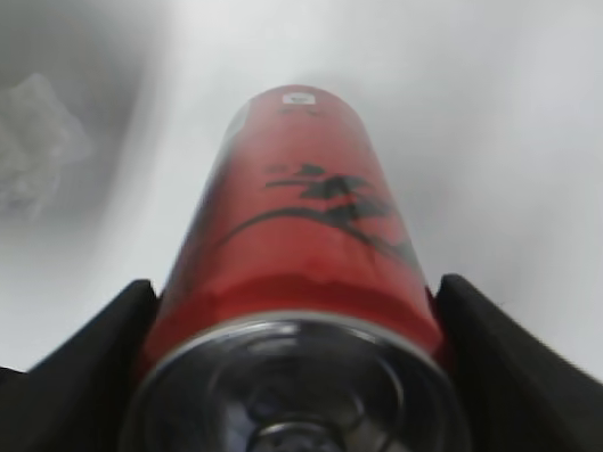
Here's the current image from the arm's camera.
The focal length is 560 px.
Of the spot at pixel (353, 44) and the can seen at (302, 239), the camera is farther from the spot at pixel (353, 44).
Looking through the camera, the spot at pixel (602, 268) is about 30 cm away.
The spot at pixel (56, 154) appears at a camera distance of 24 cm.
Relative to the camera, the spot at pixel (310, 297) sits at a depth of 8 cm.
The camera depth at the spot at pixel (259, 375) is 8 cm.
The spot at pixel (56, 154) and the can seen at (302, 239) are 19 cm apart.
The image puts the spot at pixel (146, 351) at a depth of 9 cm.
